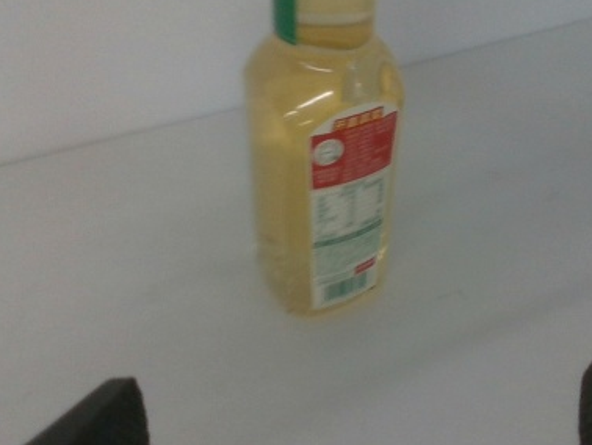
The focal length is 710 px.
If I wanted my jaws lined up with the bottle seen at 323,77, how far would I slide sideways? Report lengths in centimetres. Number only. Positive means right.
-1.3
Self-check: in my camera frame, up or down to aim at the bottle seen at 323,77?
up
How far should the end effector advance along its axis to be level with the bottle seen at 323,77? Report lengths in centimetres. Number only.
18.6
